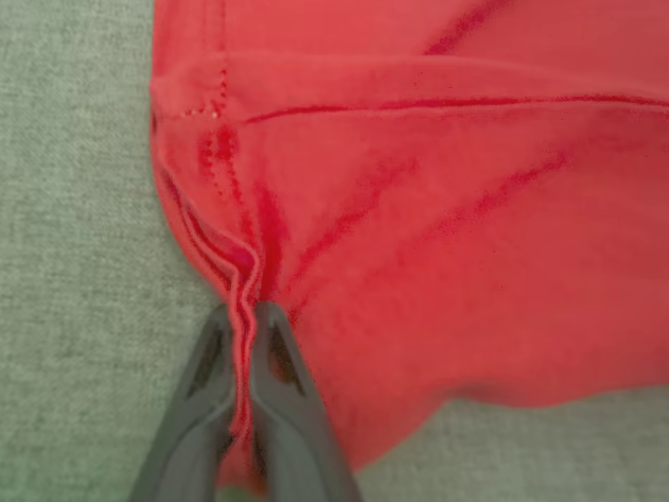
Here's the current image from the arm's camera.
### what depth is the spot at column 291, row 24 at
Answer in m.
0.146m

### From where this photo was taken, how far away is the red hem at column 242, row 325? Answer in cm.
9.4cm

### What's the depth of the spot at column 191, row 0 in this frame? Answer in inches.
5.4in

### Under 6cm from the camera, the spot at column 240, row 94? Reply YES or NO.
NO

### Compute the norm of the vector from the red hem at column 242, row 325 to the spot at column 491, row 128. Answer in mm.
83mm

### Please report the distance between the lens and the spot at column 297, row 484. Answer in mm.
67mm

